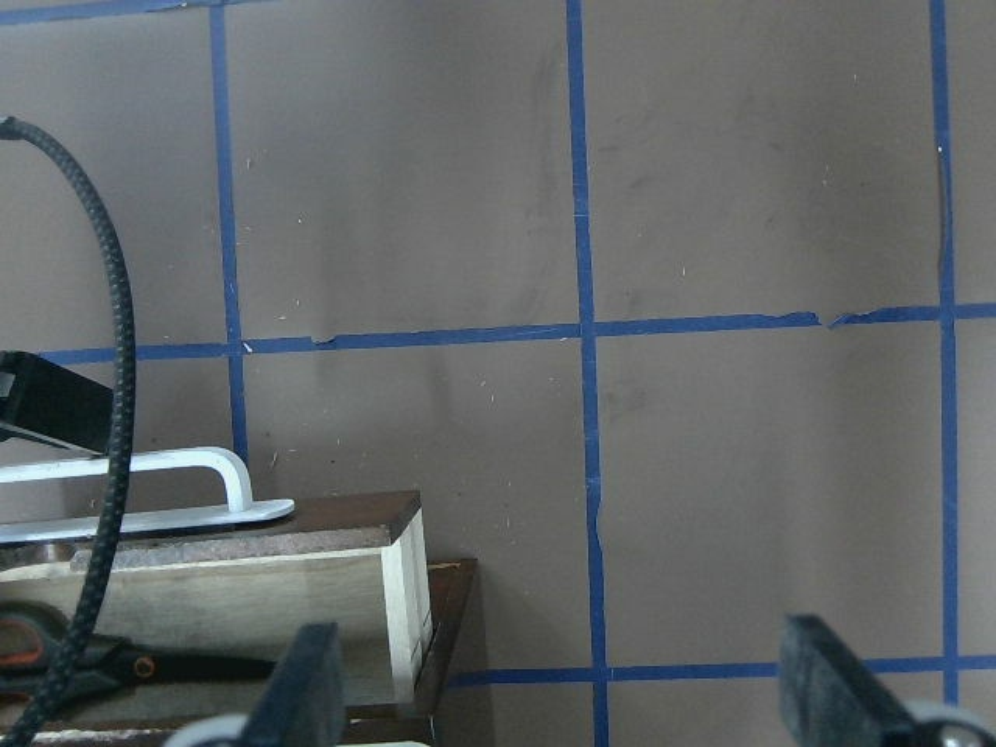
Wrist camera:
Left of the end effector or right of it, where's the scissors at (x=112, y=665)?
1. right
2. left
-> 2.
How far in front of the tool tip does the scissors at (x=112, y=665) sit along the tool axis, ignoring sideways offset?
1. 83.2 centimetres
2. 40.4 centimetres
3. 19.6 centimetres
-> 3.
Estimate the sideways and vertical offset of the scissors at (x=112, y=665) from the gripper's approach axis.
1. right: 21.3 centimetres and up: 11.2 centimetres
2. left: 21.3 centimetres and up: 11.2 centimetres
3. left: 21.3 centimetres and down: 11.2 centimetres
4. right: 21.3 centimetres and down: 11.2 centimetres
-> 3.
